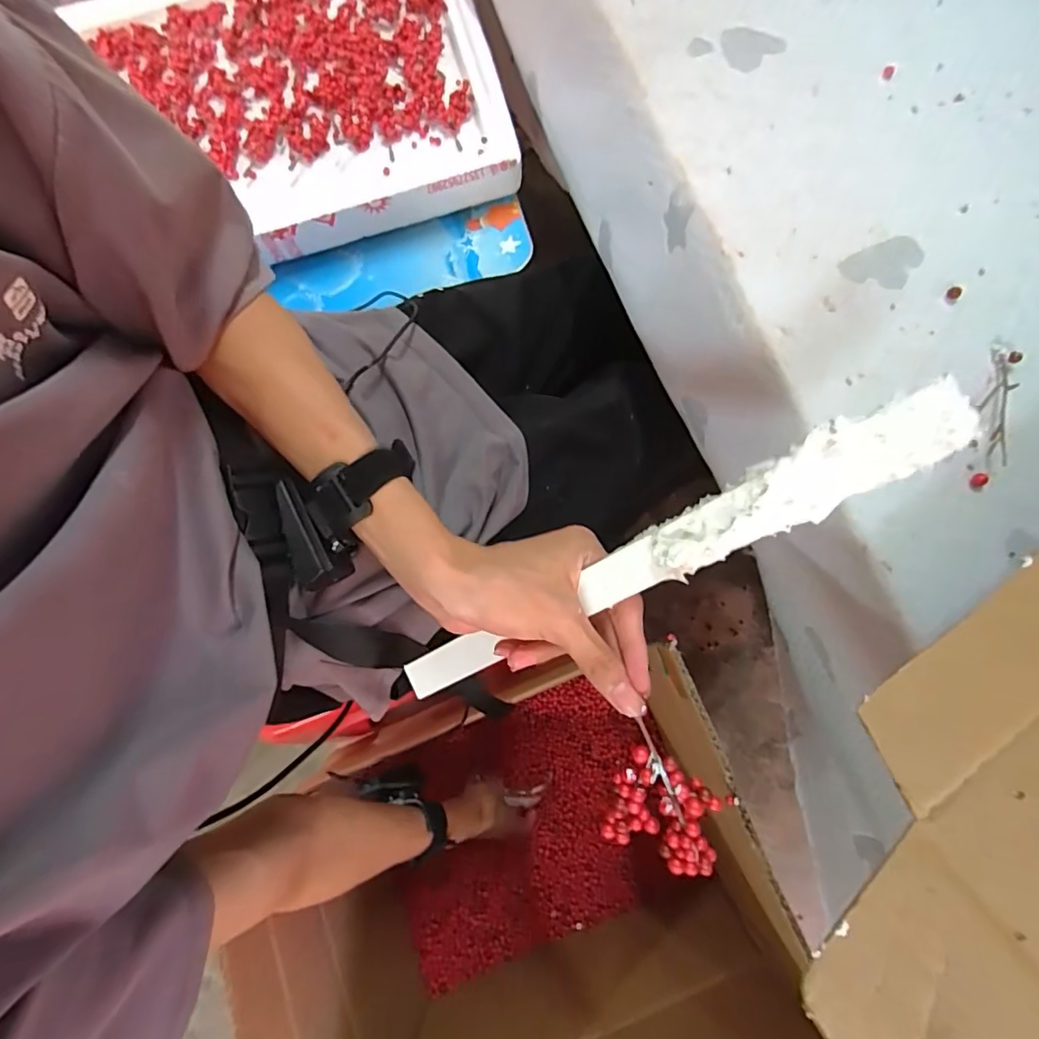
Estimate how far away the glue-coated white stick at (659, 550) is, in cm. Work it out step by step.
Endpoints: (407, 680), (969, 398)
Actual span: about 33.3 cm
Apparent span = sqrt((969 - 407)^2 + (680 - 398)^2) = 629 px
Focal length: about 540 px
Distance = focal length * actual span / apparent span = 540 * 33.3 / 629 = 28.6 cm
